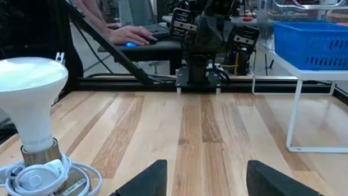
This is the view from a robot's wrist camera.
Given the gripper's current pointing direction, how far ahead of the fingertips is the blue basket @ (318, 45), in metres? about 0.305 metres
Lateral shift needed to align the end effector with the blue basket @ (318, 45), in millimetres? right by 184 millimetres
